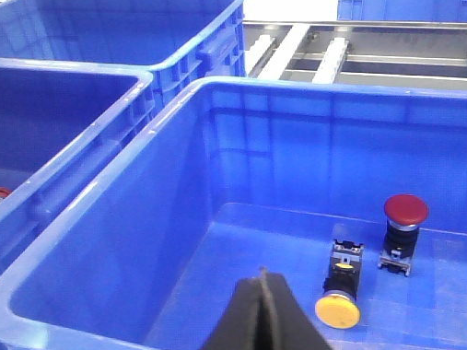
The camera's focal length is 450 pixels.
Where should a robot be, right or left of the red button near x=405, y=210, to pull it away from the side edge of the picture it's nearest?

left

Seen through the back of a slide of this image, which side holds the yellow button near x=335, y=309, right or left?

left

